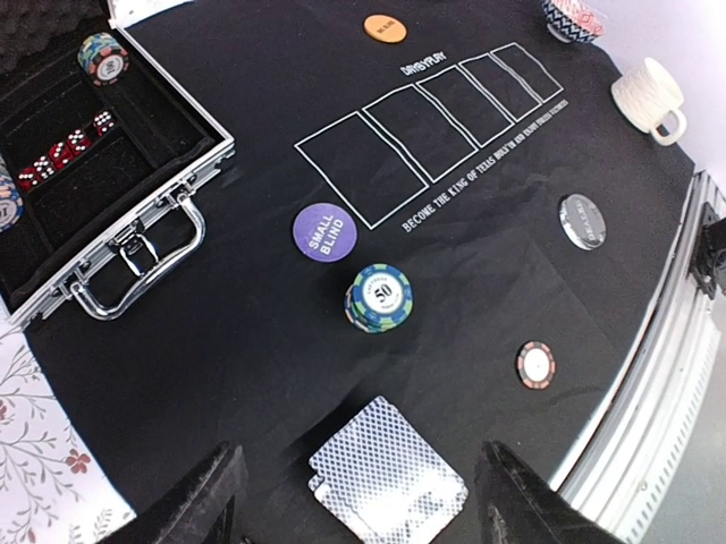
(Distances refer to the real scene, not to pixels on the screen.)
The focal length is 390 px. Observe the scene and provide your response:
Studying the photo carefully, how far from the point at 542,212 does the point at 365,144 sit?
18.3cm

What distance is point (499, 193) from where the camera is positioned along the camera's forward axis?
0.339m

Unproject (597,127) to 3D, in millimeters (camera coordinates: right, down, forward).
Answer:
(320, -189, 432)

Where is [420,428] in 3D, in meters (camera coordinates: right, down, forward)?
(0.042, 0.113, 0.252)

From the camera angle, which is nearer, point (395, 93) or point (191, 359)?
point (191, 359)

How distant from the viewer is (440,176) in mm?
328

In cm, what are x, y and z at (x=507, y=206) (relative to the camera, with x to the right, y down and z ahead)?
(13.6, -5.6, 33.7)

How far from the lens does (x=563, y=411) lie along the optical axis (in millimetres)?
282

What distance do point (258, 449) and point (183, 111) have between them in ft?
0.829

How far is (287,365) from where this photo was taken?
9.70 inches

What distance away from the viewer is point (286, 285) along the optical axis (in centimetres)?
26.4

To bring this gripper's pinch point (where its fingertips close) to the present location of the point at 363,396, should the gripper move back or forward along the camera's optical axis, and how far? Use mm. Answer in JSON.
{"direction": "forward", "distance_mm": 158}

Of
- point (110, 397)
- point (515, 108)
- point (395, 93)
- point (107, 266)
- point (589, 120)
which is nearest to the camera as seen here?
point (110, 397)

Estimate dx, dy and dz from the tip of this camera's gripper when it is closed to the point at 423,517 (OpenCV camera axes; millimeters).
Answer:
(41, 110, 118)

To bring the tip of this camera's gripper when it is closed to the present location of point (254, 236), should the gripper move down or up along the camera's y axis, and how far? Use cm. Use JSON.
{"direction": "up", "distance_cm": 7.4}

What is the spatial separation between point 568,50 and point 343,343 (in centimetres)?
58.2

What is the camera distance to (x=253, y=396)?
0.768 ft

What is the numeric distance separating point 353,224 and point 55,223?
23.1 cm

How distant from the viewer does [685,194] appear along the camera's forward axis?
0.459 meters

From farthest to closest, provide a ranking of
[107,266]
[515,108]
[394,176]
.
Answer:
[515,108] → [394,176] → [107,266]

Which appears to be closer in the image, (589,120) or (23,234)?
(23,234)

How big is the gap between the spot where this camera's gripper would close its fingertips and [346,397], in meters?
0.159

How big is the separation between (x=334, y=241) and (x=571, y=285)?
8.86 inches

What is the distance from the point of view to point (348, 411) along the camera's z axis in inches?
9.66

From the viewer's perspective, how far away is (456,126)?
1.165 feet

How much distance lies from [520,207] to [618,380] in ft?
0.647
